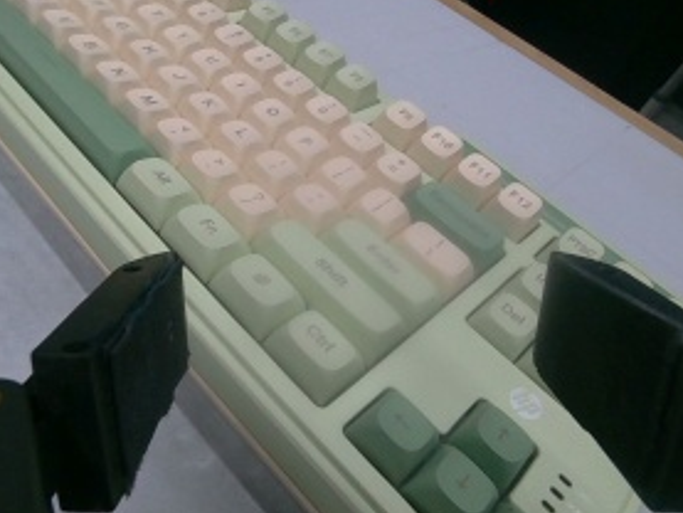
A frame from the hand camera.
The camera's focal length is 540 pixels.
Query: What distance separates the keyboard located at (x=292, y=161) from the camera, in metres?
Result: 0.192 meters
Query: Between the spot at (x=168, y=442) and the spot at (x=331, y=80), what's closest to the camera?
Result: The spot at (x=168, y=442)
Query: At what distance from the camera does the spot at (x=161, y=440) appear, in metres?
Result: 0.137 meters
Query: Given the spot at (x=612, y=334) and the spot at (x=523, y=395), return the one farther from the camera.
Result: The spot at (x=523, y=395)
Query: What distance separates the spot at (x=403, y=18) from the camera, in metres?
Result: 0.406 meters
Query: Depth of the spot at (x=45, y=90) from the viewer, in metres?
Result: 0.176 meters
